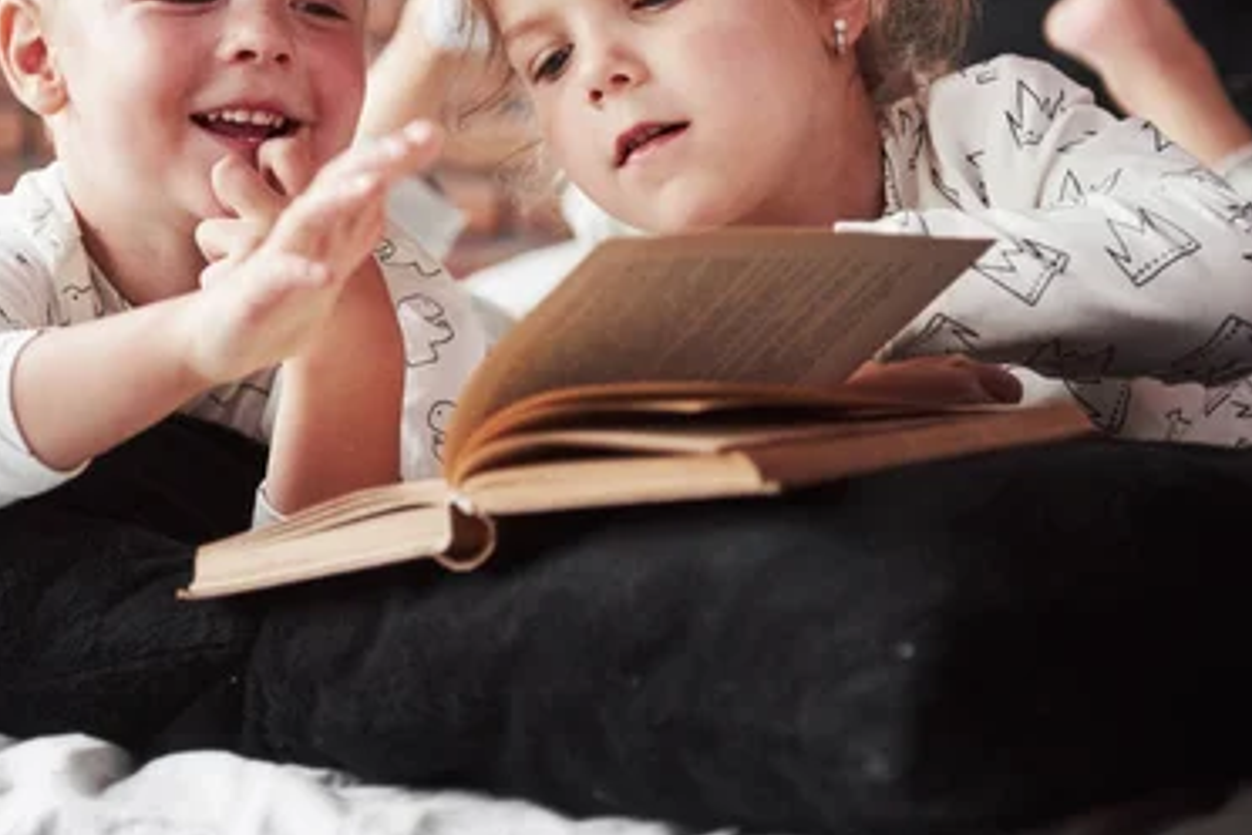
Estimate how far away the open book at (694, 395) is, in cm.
106.2
